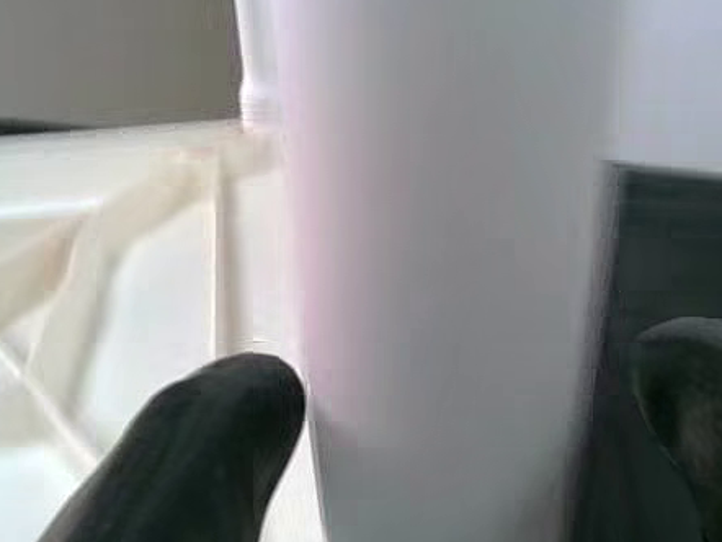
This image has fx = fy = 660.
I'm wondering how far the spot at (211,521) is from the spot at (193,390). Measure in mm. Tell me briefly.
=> About 17 mm, straight-line.
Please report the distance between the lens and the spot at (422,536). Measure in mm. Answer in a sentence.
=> It's roughly 85 mm from the lens.
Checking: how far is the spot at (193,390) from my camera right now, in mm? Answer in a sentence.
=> Its depth is about 78 mm.
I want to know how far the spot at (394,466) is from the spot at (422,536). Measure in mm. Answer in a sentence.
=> I'd say 11 mm.
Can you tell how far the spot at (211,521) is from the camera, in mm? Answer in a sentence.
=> That's 66 mm.
